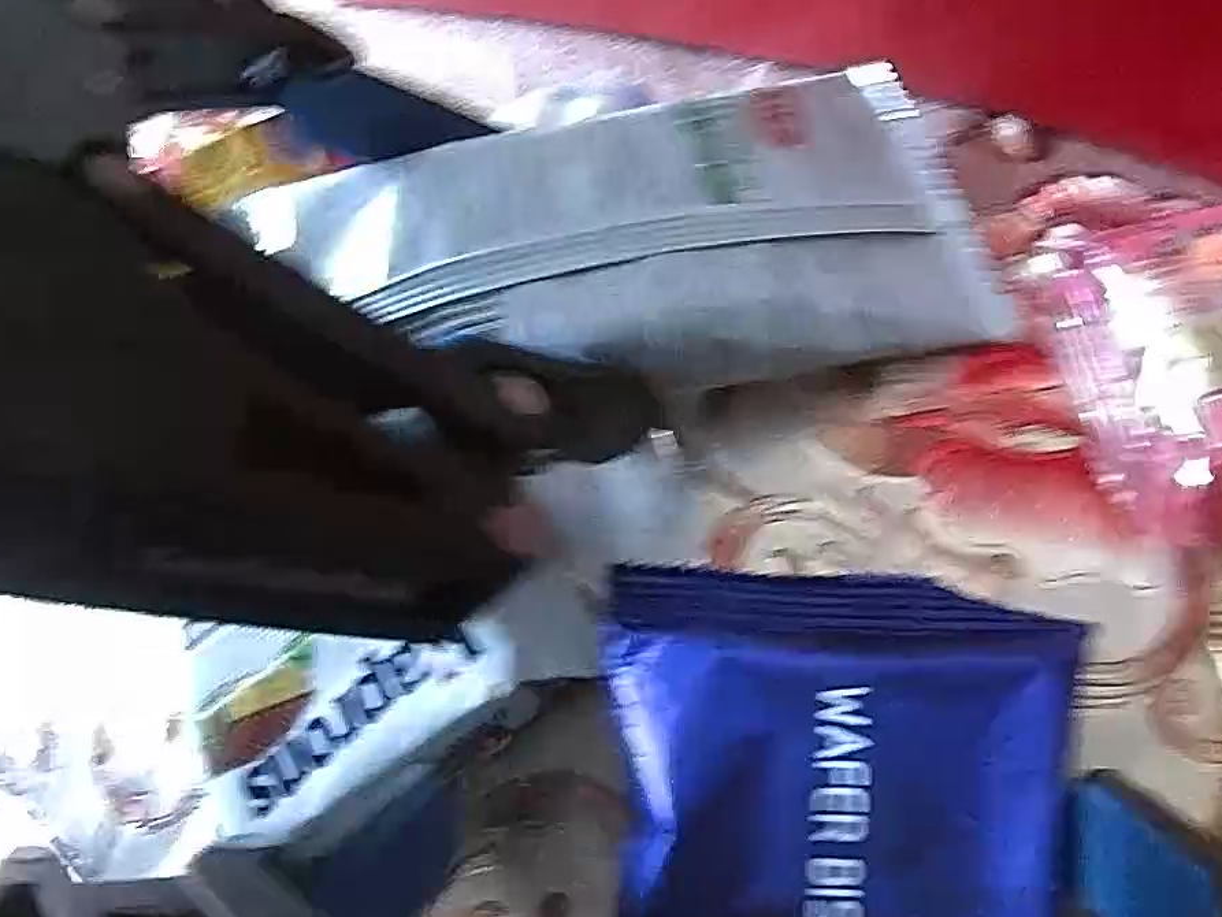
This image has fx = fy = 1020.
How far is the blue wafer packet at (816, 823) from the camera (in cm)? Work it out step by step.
True size ≈ 5.7 cm
Edges: (634, 814), (1064, 836)
Apparent size = √((1064 - 634)² + (836 - 814)²) = 431 px
Distance from the camera = focal length × true size / apparent size = 1020 × 5.7 / 431 = 13.5 cm
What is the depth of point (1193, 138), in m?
0.184
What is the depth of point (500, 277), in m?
0.163
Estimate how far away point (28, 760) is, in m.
0.182
